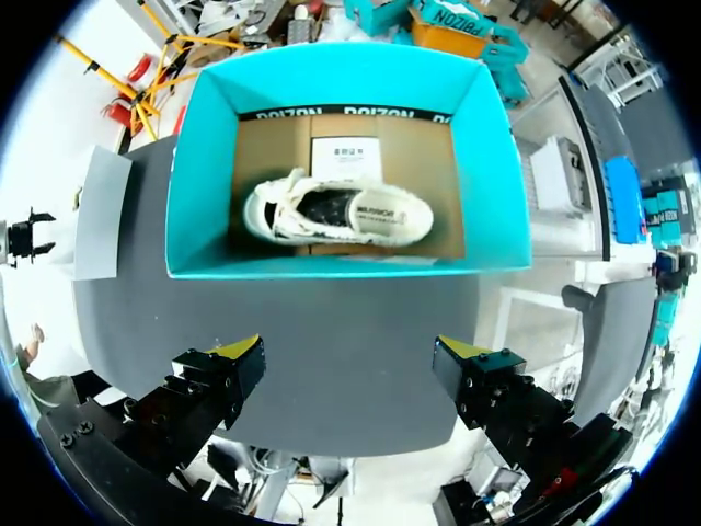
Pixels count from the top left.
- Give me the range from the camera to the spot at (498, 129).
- 21.9cm
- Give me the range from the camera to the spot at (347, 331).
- 35.1cm
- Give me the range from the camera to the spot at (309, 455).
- 35.4cm
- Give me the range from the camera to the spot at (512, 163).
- 21.1cm
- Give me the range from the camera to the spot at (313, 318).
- 35.0cm
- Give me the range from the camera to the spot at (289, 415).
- 35.2cm
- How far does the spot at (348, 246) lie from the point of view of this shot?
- 34.7cm
